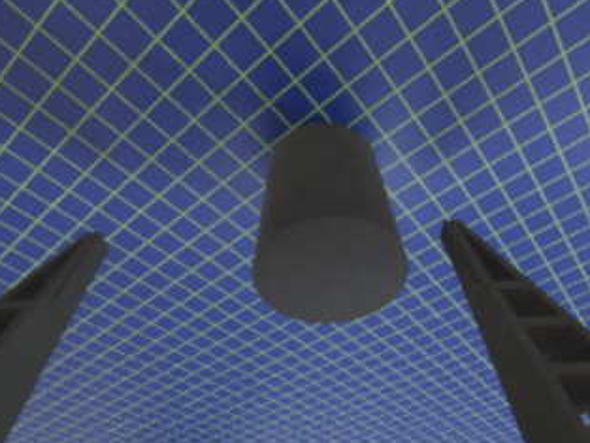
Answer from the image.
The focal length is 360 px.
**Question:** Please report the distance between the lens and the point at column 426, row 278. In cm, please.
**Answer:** 13.9

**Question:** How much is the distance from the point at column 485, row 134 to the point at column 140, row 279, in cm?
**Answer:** 12.9

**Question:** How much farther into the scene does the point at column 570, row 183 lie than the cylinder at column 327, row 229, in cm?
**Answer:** 4.0

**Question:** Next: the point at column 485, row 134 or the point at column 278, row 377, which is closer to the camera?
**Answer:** point at column 485, row 134

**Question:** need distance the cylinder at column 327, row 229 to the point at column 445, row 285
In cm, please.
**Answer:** 9.4

